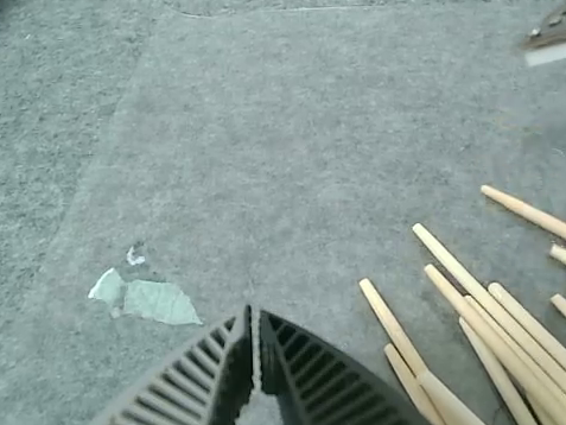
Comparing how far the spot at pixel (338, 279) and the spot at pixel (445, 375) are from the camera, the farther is the spot at pixel (338, 279).
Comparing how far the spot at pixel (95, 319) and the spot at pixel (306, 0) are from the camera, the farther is the spot at pixel (306, 0).
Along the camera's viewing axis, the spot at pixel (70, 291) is 24.5 cm out.
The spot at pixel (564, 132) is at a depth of 25.7 cm.
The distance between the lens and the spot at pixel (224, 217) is 25.7 cm.
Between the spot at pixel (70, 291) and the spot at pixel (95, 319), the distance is 2.1 cm.
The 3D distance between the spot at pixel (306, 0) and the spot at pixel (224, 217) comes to 17.9 cm.
